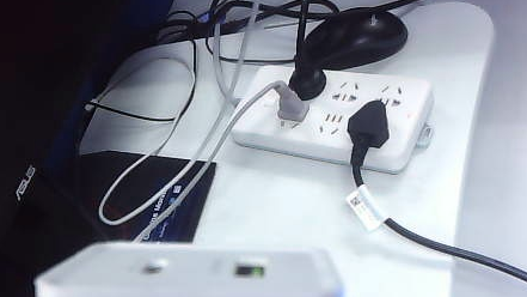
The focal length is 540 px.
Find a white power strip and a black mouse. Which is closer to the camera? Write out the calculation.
White power strip: pixel (320, 137), depth ≈ 49.8 cm
Black mouse: pixel (353, 40), depth ≈ 54.9 cm
Comparison: 49.8 < 54.9
Closer to the camera: white power strip
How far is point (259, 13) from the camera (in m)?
0.70
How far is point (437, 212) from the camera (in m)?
0.45
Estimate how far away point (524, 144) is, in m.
0.51
